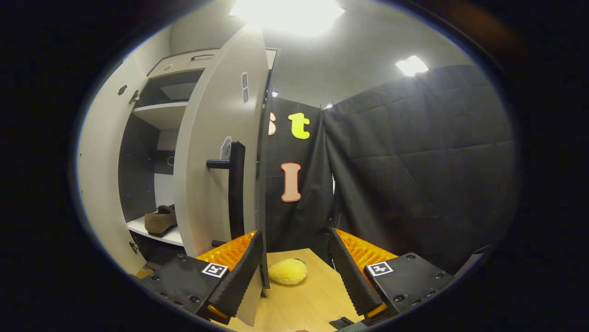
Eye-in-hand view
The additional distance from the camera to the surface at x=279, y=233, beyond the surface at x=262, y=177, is 64.7cm.
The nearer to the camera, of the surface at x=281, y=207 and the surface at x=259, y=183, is the surface at x=259, y=183.
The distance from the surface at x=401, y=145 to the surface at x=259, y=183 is 74.6cm.
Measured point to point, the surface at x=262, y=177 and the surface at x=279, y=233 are 82.6cm apart.
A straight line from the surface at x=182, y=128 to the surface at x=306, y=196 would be 103.4cm long.
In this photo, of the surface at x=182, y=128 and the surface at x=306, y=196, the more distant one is the surface at x=306, y=196.
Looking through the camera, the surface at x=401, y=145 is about 62.7cm away.
